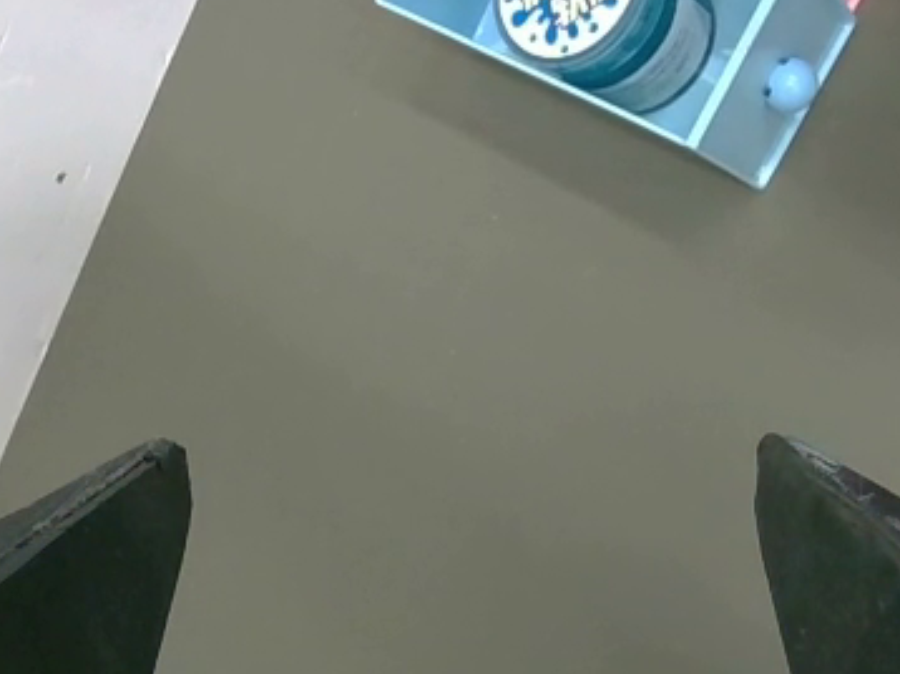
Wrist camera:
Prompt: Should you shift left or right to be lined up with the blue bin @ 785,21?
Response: Right, no doubt.

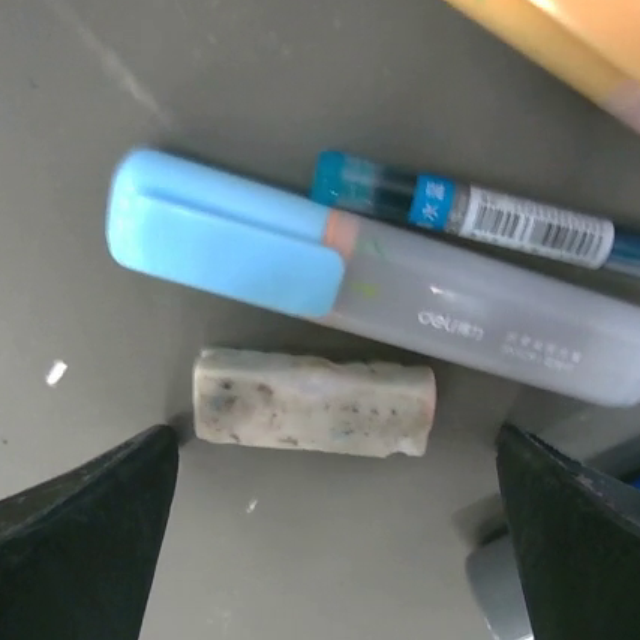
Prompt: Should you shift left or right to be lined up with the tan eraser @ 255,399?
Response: Left, no doubt.

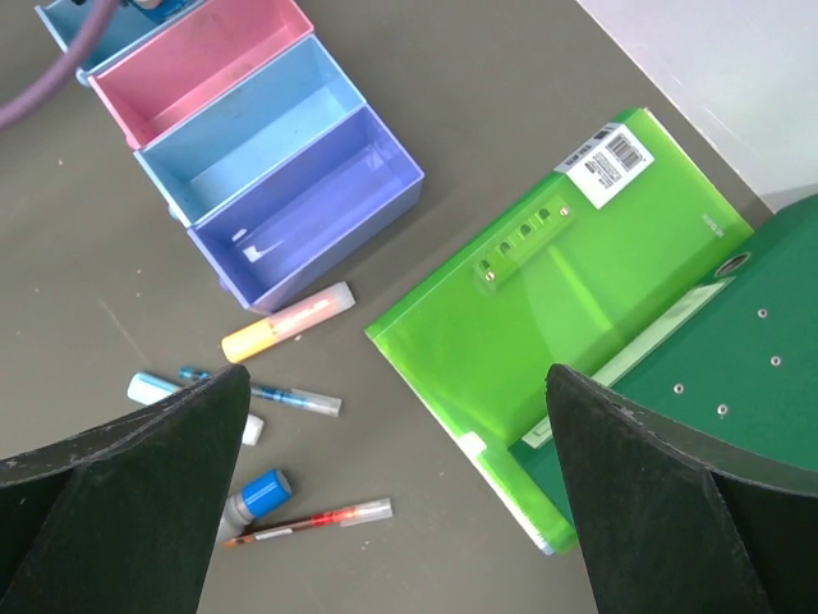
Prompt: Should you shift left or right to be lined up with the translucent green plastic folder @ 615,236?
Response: Right, no doubt.

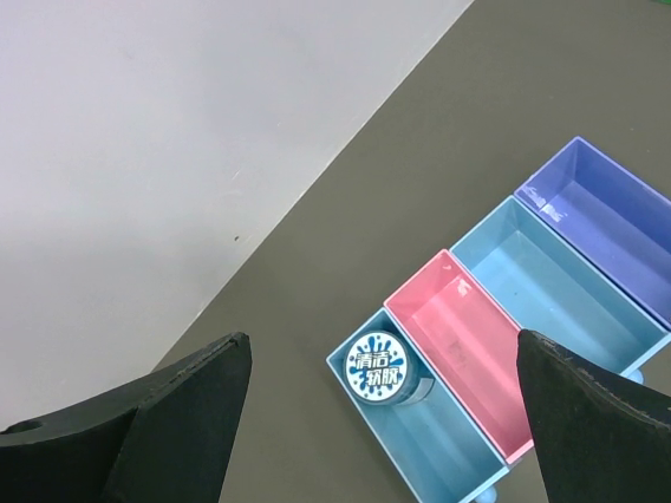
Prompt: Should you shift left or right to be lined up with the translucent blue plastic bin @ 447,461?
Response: Right, no doubt.

